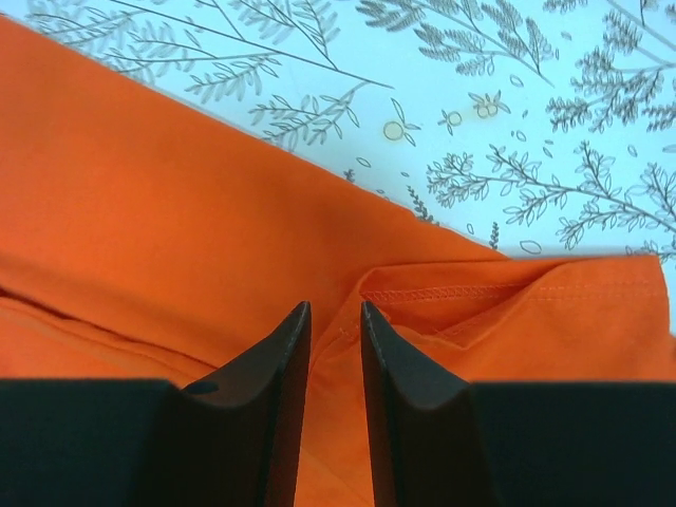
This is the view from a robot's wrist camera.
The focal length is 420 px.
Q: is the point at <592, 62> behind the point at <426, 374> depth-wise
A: yes
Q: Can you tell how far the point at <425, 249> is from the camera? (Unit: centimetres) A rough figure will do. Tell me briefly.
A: Roughly 19 cm from the viewpoint.
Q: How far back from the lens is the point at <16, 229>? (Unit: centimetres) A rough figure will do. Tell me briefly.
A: Roughly 19 cm.
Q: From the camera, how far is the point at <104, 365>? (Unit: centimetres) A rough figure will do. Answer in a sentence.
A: Its depth is about 20 cm.
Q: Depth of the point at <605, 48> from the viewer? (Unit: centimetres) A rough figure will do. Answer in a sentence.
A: That's 18 cm.
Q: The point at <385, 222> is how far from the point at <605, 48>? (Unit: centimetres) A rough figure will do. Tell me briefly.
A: Approximately 12 cm.
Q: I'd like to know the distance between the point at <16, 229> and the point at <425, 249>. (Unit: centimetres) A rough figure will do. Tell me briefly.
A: Estimated: 19 cm.
